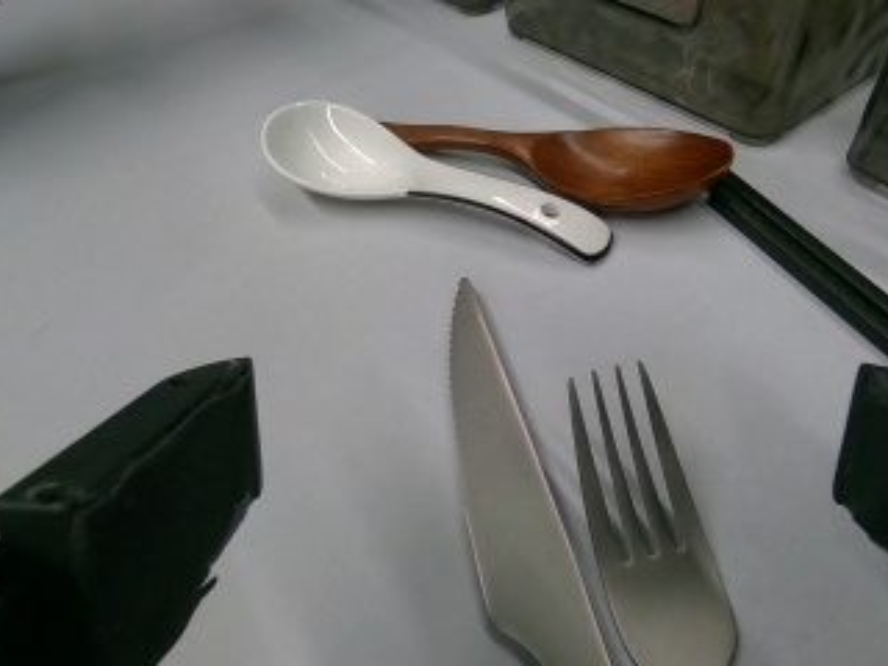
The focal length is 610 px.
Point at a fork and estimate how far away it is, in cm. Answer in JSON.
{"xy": [659, 573], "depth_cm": 12.5}
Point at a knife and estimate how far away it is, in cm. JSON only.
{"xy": [528, 573], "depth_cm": 12.7}
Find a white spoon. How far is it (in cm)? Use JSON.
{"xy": [331, 148], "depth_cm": 22.5}
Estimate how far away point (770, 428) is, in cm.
14.3
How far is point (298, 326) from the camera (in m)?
0.186
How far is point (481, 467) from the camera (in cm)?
14.4
